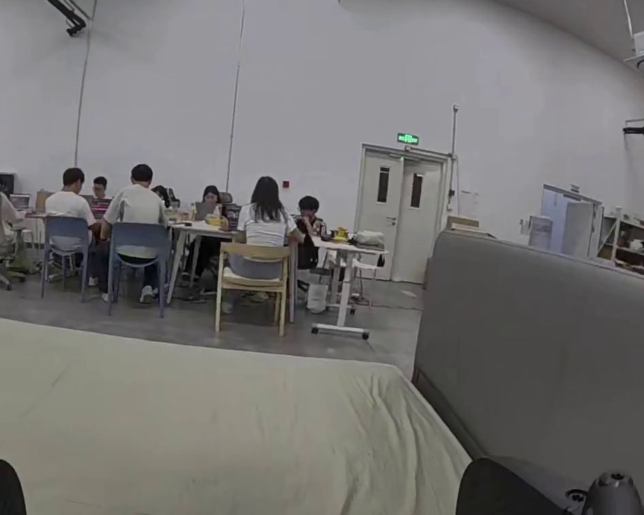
### What is the direct line distance between the spot at (377, 207) and the spot at (464, 37)?
(a) 2.05 m
(b) 1.18 m
(c) 3.56 m
(d) 6.19 m
c

### From where the camera is, is the spot at (464, 37) the more distant one compared to the spot at (111, 27)?
(a) No
(b) Yes
b

### Along the viewing direction, how far away is the spot at (377, 207)?
(a) 6.36 m
(b) 1.79 m
(c) 3.38 m
a

### Would you say the spot at (306, 31) is behind the spot at (549, 147), depth-wise, from the camera's view?
(a) No
(b) Yes
a

